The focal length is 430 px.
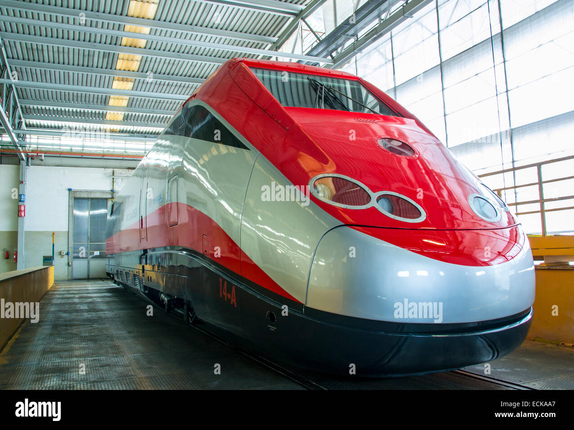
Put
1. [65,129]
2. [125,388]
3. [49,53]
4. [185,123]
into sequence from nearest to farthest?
1. [125,388]
2. [185,123]
3. [49,53]
4. [65,129]

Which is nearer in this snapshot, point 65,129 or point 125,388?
point 125,388

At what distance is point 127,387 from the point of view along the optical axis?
10.2 ft

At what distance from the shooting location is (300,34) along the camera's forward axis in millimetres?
10103

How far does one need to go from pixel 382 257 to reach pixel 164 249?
9.49 feet

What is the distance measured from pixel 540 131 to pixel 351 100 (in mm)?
9094

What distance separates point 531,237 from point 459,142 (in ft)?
25.4

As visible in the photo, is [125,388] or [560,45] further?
[560,45]

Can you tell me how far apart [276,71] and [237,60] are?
13.5 inches

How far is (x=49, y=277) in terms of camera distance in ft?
43.9

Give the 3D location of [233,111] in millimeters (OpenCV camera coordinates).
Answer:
(-407, -793, 3309)

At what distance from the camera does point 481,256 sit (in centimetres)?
230

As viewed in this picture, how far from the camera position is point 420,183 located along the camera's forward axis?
264 cm

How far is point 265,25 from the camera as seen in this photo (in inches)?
418

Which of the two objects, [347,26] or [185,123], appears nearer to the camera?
[185,123]

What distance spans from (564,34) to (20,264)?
2012 centimetres

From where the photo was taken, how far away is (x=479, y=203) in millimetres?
2719

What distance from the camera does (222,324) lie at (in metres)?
3.20

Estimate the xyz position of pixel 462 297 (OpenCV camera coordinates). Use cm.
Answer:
(90, 42, 220)

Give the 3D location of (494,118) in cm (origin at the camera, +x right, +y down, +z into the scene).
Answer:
(575, -268, 1200)

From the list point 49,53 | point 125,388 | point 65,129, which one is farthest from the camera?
point 65,129

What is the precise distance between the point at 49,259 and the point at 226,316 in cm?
1787

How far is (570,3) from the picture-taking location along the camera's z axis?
10.0 meters
